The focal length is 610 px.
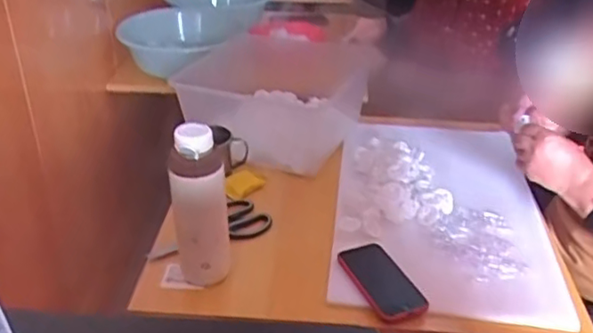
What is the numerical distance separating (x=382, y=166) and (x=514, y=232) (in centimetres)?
23.9

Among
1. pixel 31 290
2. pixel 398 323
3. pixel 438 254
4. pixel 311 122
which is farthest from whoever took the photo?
pixel 311 122

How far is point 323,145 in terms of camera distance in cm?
115.4

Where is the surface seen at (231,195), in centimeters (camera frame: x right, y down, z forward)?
(-10.8, 4.8, 101.2)

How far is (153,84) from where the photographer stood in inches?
60.26

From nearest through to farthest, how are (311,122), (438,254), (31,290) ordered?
(438,254) < (31,290) < (311,122)

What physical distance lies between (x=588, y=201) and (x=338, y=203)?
0.365 m

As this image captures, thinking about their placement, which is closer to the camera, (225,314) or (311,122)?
(225,314)

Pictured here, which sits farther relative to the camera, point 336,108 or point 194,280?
point 336,108

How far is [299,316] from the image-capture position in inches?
31.30

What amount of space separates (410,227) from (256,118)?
35.2cm

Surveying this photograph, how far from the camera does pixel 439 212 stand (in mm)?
960

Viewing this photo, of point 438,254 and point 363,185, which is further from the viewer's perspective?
point 363,185

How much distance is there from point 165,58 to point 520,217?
2.761 ft

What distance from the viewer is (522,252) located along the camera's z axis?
2.986 ft

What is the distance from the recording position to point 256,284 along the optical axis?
0.844 m

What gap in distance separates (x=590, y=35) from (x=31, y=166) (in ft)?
2.896

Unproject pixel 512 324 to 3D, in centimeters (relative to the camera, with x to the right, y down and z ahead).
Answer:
(28.0, 20.5, 79.3)

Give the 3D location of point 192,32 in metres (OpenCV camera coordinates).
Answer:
(-0.259, -0.334, 1.524)

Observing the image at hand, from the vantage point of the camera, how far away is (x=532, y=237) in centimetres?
95.0

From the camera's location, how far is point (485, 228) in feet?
3.128

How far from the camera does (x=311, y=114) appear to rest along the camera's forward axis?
113.2cm

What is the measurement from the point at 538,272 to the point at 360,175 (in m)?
0.334
